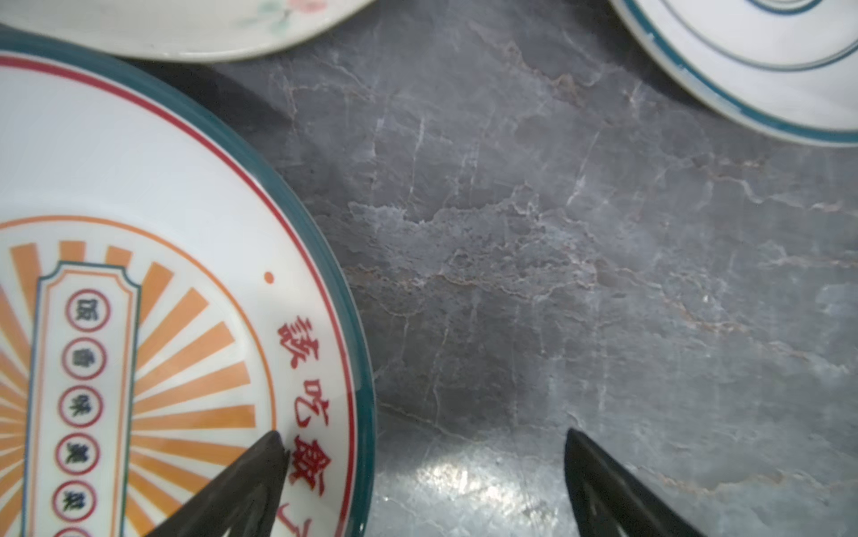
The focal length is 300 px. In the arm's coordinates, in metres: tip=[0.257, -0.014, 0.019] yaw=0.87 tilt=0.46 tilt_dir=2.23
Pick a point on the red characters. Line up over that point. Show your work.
Red characters: pixel (306, 408)
Where the gripper would land: (419, 418)
Error right in the image ≈ -0.037 m
Error up in the image ≈ 0.011 m
Image right, in the arm's axes = (cos(yaw), sin(yaw)) = (cos(0.87), sin(0.87)) = (0.645, 0.764)
Image up, in the arm's axes = (-sin(yaw), cos(yaw)) = (-0.764, 0.645)
Move = error right * image right + error up * image up = -0.037 * (0.645, 0.764) + 0.011 * (-0.764, 0.645) = (-0.032, -0.021) m
Goal = tip + move = (0.257, -0.014) + (-0.032, -0.021) = (0.225, -0.035) m
Distance to move = sqrt((-0.032)^2 + (-0.021)^2) = 0.038 m
Already lined up (within 0.02 m)? 0.038 >= 0.02, so no
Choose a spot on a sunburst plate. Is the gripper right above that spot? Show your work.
Sunburst plate: pixel (162, 209)
Where the gripper would land: (419, 418)
Error right in the image ≈ -0.079 m
Error up in the image ≈ 0.069 m
Image right, in the arm's axes = (cos(yaw), sin(yaw)) = (cos(0.87), sin(0.87)) = (0.645, 0.764)
Image up, in the arm's axes = (-sin(yaw), cos(yaw)) = (-0.764, 0.645)
Move = error right * image right + error up * image up = -0.079 * (0.645, 0.764) + 0.069 * (-0.764, 0.645) = (-0.104, -0.016) m
Goal = tip + move = (0.257, -0.014) + (-0.104, -0.016) = (0.153, -0.030) m
Distance to move = sqrt((-0.104)^2 + (-0.016)^2) = 0.105 m
Lined up (within 0.02 m)? 0.105 >= 0.02, so no
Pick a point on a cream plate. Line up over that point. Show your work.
Cream plate: pixel (186, 18)
Where the gripper would land: (419, 418)
Error right in the image ≈ -0.068 m
Error up in the image ≈ 0.119 m
Image right, in the arm's axes = (cos(yaw), sin(yaw)) = (cos(0.87), sin(0.87)) = (0.645, 0.764)
Image up, in the arm's axes = (-sin(yaw), cos(yaw)) = (-0.764, 0.645)
Move = error right * image right + error up * image up = -0.068 * (0.645, 0.764) + 0.119 * (-0.764, 0.645) = (-0.135, 0.025) m
Goal = tip + move = (0.257, -0.014) + (-0.135, 0.025) = (0.122, 0.011) m
Distance to move = sqrt((-0.135)^2 + 0.025^2) = 0.137 m
Already lined up (within 0.02 m)? 0.137 >= 0.02, so no
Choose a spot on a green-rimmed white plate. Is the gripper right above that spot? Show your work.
Green-rimmed white plate: pixel (765, 61)
Where the gripper would land: (419, 418)
Error right in the image ≈ 0.132 m
Error up in the image ≈ 0.126 m
Image right, in the arm's axes = (cos(yaw), sin(yaw)) = (cos(0.87), sin(0.87)) = (0.645, 0.764)
Image up, in the arm's axes = (-sin(yaw), cos(yaw)) = (-0.764, 0.645)
Move = error right * image right + error up * image up = 0.132 * (0.645, 0.764) + 0.126 * (-0.764, 0.645) = (-0.011, 0.182) m
Goal = tip + move = (0.257, -0.014) + (-0.011, 0.182) = (0.246, 0.168) m
Distance to move = sqrt((-0.011)^2 + 0.182^2) = 0.182 m
Lined up (within 0.02 m)? 0.182 >= 0.02, so no
